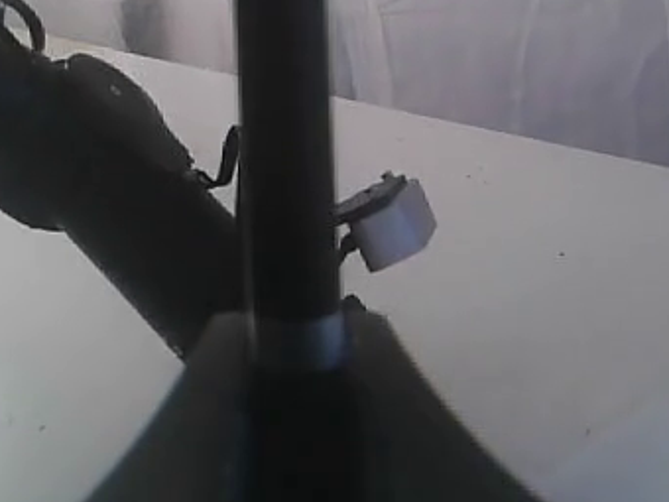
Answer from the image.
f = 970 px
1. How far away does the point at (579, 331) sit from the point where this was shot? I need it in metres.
0.590m
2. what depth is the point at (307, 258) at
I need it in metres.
0.095m
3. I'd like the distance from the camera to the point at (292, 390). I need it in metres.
0.098m
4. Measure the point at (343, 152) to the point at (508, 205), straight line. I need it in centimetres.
18.6cm
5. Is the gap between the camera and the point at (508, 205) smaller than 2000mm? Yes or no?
yes
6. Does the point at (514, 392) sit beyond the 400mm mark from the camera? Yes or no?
yes
